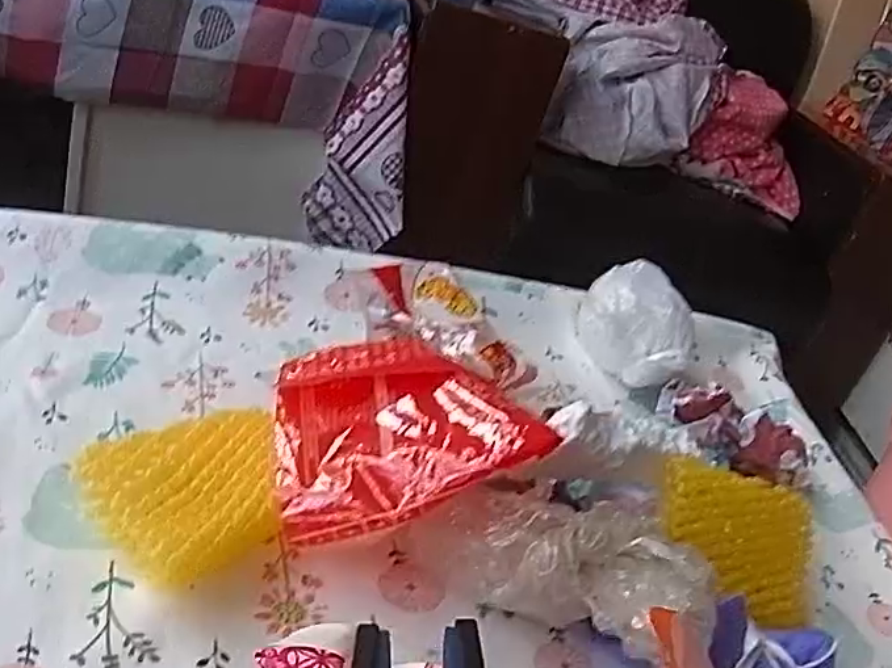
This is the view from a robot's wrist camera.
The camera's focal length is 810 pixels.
the red plastic bag near <377, 428> aperture needed: 8 centimeters
measured depth of the red plastic bag near <377, 428>: 26 centimeters
